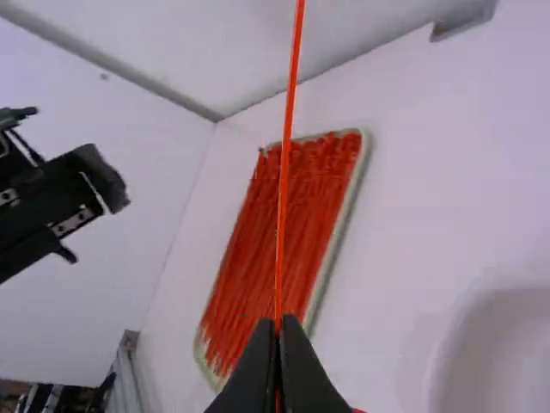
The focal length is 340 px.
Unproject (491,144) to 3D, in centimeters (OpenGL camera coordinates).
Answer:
(16.4, 5.0, -25.5)

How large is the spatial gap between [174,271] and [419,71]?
27.15 inches

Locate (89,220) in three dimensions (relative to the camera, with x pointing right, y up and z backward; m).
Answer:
(-0.179, -0.010, -0.321)

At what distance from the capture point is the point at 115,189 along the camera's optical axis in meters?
0.274

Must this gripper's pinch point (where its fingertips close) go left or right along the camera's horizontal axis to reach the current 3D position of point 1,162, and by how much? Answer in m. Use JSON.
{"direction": "left", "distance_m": 0.245}

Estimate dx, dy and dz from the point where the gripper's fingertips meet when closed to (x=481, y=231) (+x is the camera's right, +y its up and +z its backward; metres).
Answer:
(0.146, 0.020, -0.144)

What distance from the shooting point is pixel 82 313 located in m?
0.834

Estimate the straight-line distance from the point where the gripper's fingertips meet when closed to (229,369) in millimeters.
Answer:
408

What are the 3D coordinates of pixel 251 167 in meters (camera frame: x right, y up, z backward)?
(-0.047, 0.082, -0.642)

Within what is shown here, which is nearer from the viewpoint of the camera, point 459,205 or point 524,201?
point 524,201

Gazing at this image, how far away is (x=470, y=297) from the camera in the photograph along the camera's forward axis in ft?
0.625

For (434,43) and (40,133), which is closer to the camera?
(434,43)

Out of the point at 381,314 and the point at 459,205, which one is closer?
the point at 459,205

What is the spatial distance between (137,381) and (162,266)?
29.4 centimetres

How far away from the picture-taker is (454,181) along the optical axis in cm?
27.2

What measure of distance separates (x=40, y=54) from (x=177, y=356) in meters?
0.735

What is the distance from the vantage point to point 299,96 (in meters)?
0.574

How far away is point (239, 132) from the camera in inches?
30.34

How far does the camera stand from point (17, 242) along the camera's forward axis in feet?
0.913

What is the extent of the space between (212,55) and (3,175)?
459mm

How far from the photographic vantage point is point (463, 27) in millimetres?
321

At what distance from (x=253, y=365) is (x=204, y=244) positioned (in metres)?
0.662

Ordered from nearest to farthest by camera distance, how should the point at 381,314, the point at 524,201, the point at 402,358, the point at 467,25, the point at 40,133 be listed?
the point at 524,201
the point at 402,358
the point at 381,314
the point at 467,25
the point at 40,133

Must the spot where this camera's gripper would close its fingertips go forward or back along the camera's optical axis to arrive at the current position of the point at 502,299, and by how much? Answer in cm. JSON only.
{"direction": "forward", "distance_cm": 9.0}

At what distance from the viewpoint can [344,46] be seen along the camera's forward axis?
1.590 feet

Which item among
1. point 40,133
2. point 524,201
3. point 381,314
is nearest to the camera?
point 524,201

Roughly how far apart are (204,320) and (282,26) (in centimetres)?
47.7
